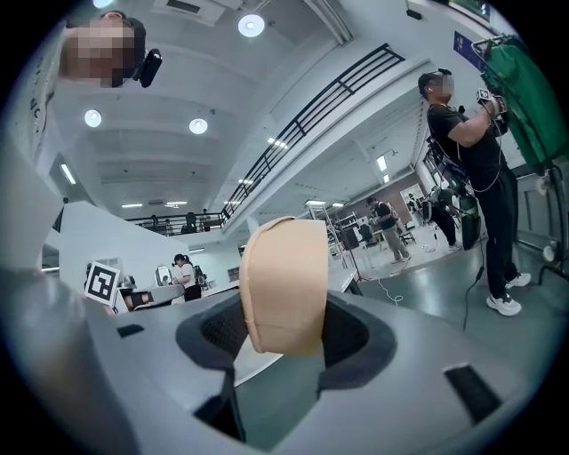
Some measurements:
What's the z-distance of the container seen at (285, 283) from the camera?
Somewhere near 9.4 centimetres.
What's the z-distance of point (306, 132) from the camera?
Somewhere near 247.1 centimetres.
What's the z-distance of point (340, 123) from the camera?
Somewhere near 179.4 centimetres.
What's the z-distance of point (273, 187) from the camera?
Somewhere near 306.3 centimetres.
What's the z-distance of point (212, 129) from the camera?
Somewhere near 392.7 centimetres.
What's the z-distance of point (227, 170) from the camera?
Somewhere near 504.7 centimetres.
